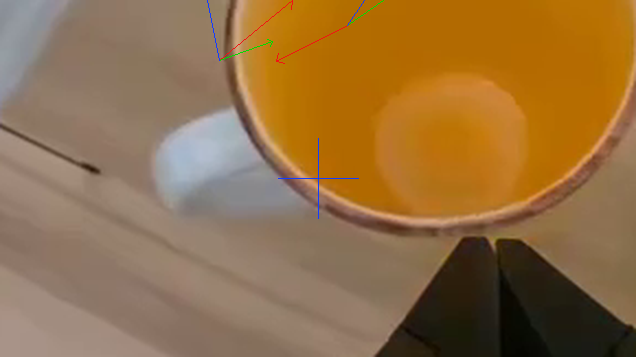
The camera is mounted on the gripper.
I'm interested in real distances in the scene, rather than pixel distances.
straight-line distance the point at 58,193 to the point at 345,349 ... 190 mm
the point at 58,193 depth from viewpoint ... 437 mm
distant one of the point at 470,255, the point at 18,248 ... The point at 18,248
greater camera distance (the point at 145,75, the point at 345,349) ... The point at 345,349
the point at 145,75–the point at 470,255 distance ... 204 mm
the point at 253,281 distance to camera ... 401 mm
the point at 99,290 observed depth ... 417 mm
